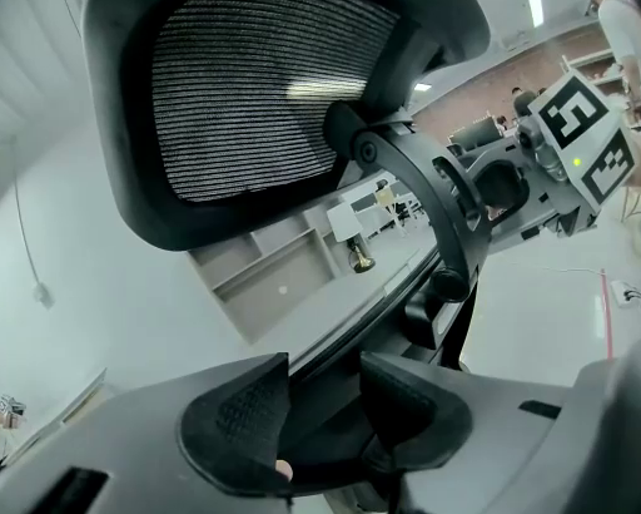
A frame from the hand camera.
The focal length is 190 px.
distance camera to the surface at (368, 291) - 0.811 metres
3D distance between the surface at (368, 291) and the surface at (194, 290) - 0.785 metres
depth to the surface at (194, 290) - 0.763 metres
further back: the surface at (168, 327) or the surface at (373, 257) - The surface at (373, 257)
